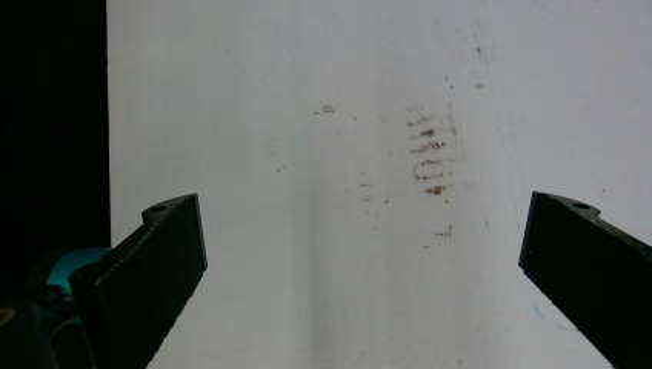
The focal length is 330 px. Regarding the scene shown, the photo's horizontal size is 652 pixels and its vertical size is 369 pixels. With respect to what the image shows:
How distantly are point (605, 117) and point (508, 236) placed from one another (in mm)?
135

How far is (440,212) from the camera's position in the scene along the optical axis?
0.256 meters

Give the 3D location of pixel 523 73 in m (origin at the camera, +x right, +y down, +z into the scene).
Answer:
(0.167, -0.094, 0.278)

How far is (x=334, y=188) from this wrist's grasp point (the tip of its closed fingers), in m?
0.140

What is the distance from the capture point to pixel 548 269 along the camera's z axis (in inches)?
3.47

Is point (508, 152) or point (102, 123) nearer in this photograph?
point (508, 152)

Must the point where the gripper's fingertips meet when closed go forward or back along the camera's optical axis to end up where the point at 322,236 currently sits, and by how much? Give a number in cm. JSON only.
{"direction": "forward", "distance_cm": 13.4}

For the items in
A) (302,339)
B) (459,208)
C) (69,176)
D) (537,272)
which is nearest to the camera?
(537,272)

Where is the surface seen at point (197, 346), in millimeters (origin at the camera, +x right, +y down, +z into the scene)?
(-88, 112, 230)

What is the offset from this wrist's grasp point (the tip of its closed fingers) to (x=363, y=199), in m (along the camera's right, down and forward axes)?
(0.020, 0.003, 0.140)

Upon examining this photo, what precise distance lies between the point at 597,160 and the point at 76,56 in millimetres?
482

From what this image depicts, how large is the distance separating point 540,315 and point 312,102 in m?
0.238

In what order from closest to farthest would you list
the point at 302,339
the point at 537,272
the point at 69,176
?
the point at 537,272
the point at 302,339
the point at 69,176

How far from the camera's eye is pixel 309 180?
25.2 centimetres

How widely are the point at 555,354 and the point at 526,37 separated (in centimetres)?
25.5

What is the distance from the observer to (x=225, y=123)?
0.831ft

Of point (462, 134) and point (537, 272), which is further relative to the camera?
point (462, 134)

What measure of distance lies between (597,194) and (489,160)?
9.3 centimetres

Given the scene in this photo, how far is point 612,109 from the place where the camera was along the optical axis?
0.279 metres

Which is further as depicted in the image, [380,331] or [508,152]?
[508,152]

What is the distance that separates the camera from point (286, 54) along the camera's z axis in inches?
10.39

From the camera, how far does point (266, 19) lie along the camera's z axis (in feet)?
0.874

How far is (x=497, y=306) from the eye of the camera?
9.81 inches

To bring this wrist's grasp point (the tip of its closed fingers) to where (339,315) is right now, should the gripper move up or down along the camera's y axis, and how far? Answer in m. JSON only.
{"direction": "down", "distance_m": 0.086}

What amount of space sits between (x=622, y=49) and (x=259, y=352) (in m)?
0.387

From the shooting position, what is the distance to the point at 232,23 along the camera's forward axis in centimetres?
26.4

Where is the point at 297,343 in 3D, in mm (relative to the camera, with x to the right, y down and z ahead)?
(-19, 112, 235)
